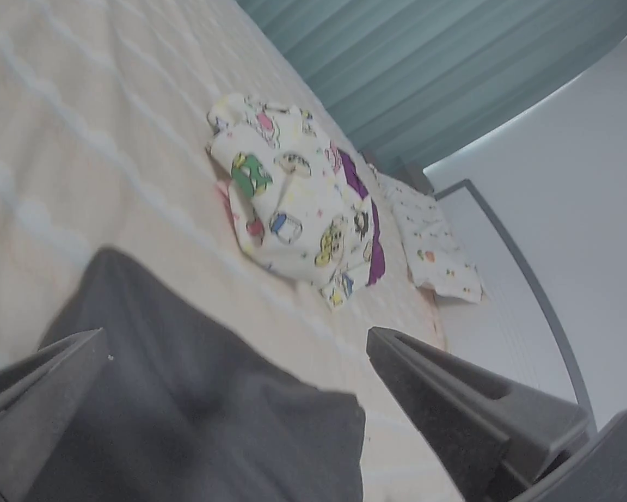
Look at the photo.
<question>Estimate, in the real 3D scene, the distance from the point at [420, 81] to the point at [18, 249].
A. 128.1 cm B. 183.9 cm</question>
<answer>B</answer>
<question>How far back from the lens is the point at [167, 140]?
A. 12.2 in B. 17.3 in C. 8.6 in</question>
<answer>C</answer>
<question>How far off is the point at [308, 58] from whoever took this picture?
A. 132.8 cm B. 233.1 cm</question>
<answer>A</answer>
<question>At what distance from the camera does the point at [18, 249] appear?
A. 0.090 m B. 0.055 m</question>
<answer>A</answer>
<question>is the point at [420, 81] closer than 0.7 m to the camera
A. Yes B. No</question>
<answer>B</answer>
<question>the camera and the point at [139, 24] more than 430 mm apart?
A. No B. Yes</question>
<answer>A</answer>
